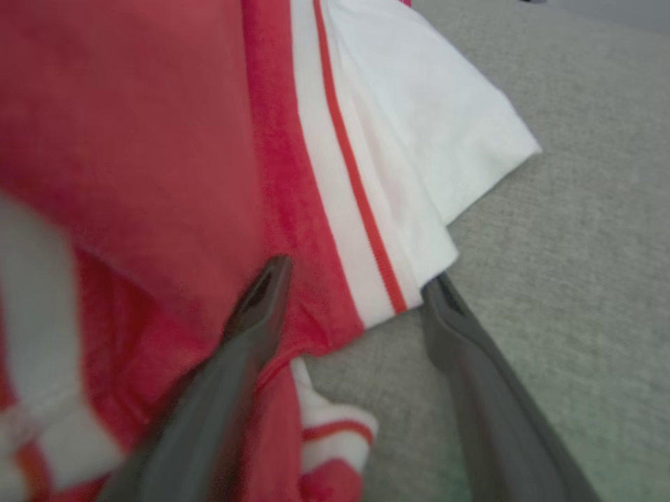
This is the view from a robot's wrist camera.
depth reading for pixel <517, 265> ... 92 mm
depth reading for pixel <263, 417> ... 75 mm
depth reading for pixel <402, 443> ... 74 mm
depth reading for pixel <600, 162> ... 109 mm
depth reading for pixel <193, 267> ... 76 mm
